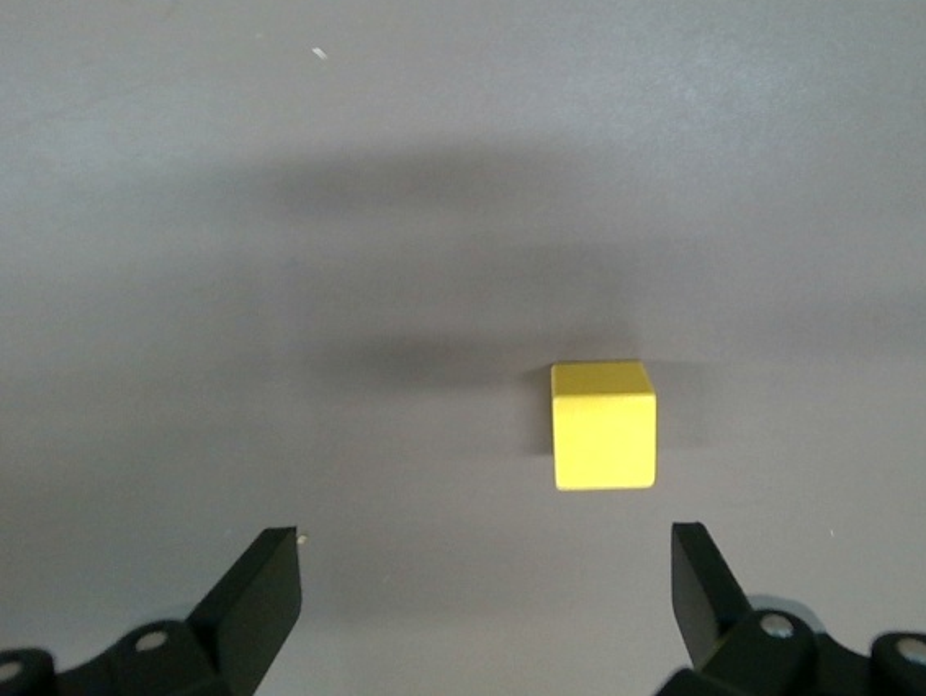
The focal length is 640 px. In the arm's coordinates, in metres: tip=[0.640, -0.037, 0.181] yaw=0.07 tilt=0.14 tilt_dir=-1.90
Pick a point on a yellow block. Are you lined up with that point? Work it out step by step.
Yellow block: pixel (606, 421)
Going straight down, the gripper lands at: (521, 333)
Gap right in the picture ≈ 0.042 m
Gap up in the picture ≈ -0.029 m
Picture right, in the arm's axes = (cos(yaw), sin(yaw)) = (cos(0.07), sin(0.07)) = (0.998, 0.070)
Picture up, in the arm's axes = (-sin(yaw), cos(yaw)) = (-0.070, 0.998)
Move = gap right × picture right + gap up × picture up = 0.042 × (0.998, 0.070) + (-0.029) × (-0.070, 0.998) = (0.044, -0.026) m
Goal = tip + move = (0.640, -0.037) + (0.044, -0.026) = (0.684, -0.063) m
Distance to move = √(0.044² + (-0.026)²) = 0.051 m
Lined up (within 0.02 m)? 0.051 ≥ 0.02, so no
